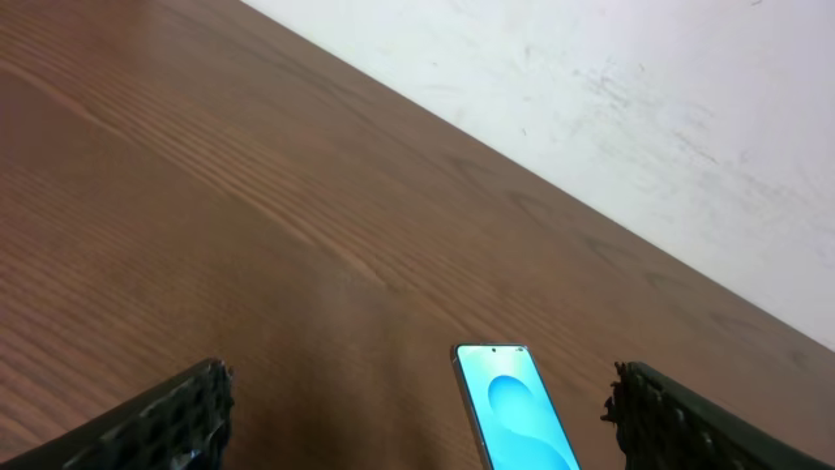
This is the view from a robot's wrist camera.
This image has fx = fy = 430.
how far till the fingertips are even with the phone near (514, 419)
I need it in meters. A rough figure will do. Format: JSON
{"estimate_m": 0.13}
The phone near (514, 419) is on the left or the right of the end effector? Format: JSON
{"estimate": "right"}
